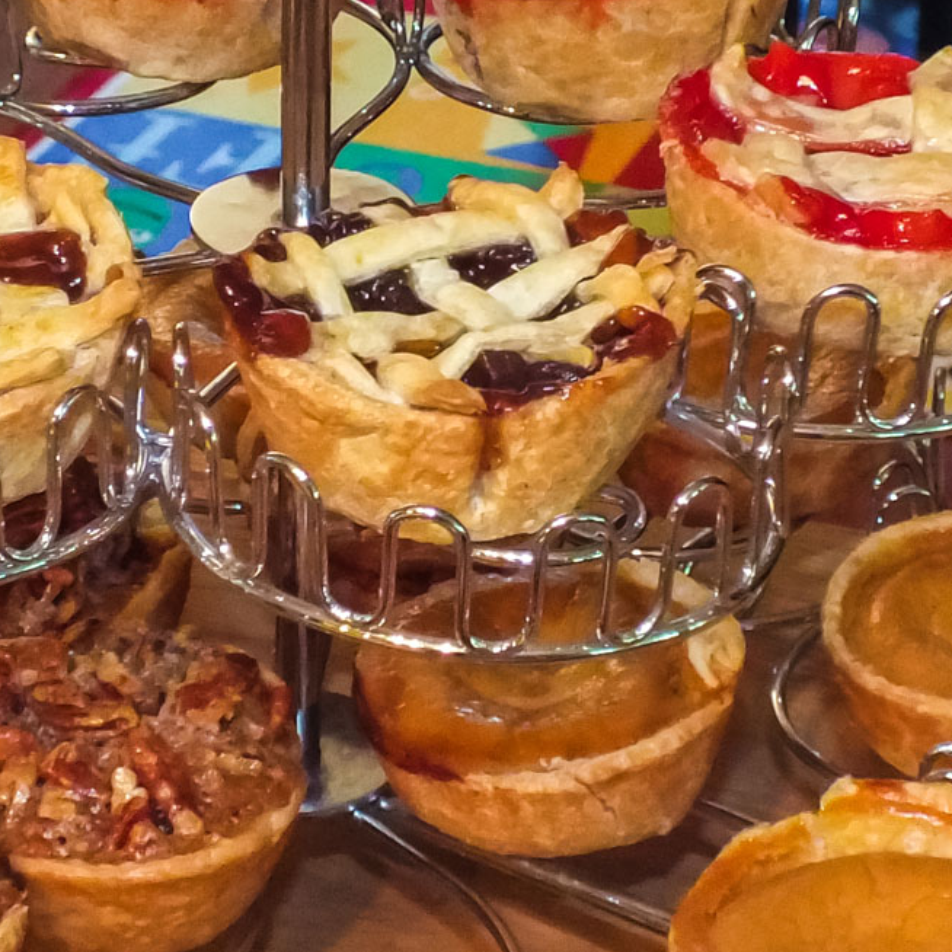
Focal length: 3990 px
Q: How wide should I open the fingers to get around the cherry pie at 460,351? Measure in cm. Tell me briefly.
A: Width-wise, the cherry pie at 460,351 comes in at 7.8 cm.
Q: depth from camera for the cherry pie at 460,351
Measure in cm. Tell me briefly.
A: The z-distance from the camera to the cherry pie at 460,351 is 69.7 cm.
